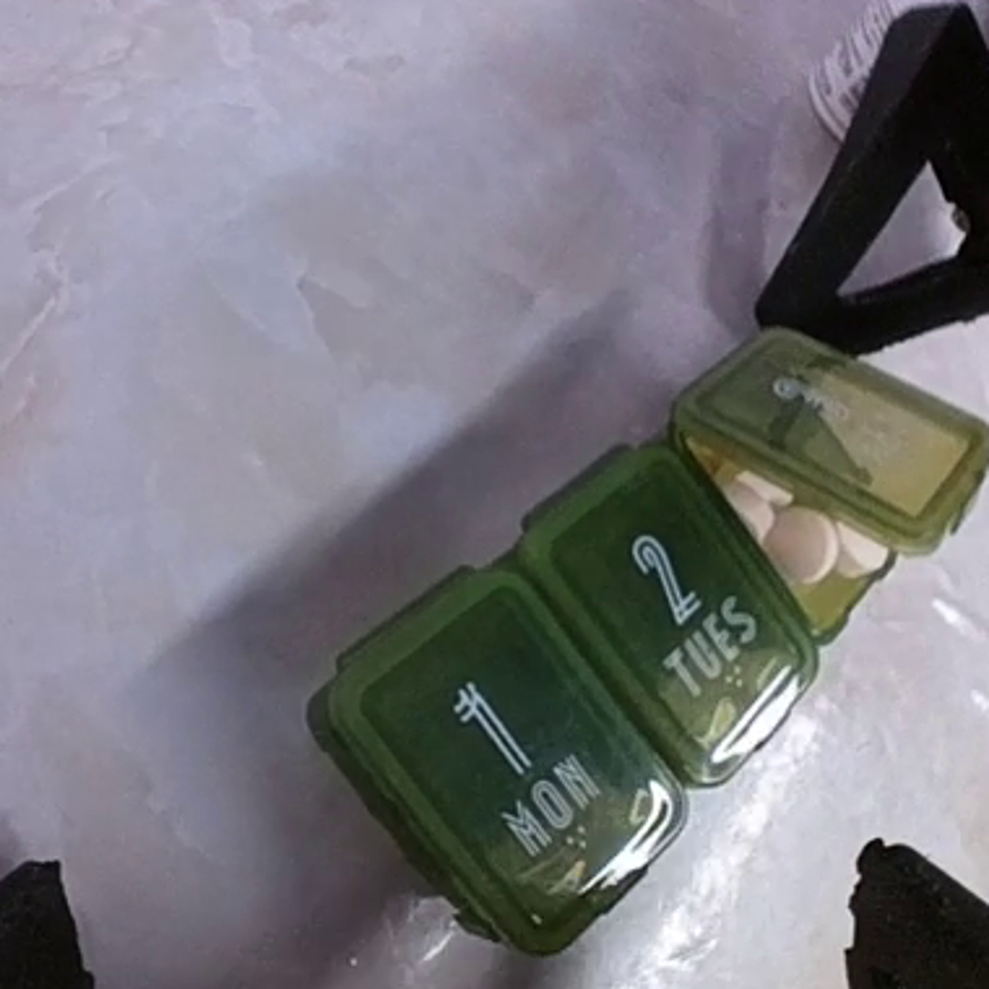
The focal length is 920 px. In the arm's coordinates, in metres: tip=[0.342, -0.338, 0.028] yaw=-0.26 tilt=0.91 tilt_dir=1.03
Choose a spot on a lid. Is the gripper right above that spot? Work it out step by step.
Lid: at (672, 602)
Going straight down, the gripper lands at: (464, 917)
Error right in the picture ≈ 0.025 m
Error up in the picture ≈ 0.037 m
Picture right, in the arm's axes = (cos(yaw), sin(yaw)) = (cos(-0.26), sin(-0.26)) = (0.966, -0.257)
Picture up, in the arm's axes = (-sin(yaw), cos(yaw)) = (0.257, 0.966)
Move = error right × picture right + error up × picture up = 0.025 × (0.966, -0.257) + 0.037 × (0.257, 0.966) = (0.034, 0.029) m
Goal = tip + move = (0.342, -0.338) + (0.034, 0.029) = (0.376, -0.309) m
Length of the move = √(0.034² + 0.029²) = 0.045 m
Lined up (within 0.02 m)? 0.045 ≥ 0.02, so no
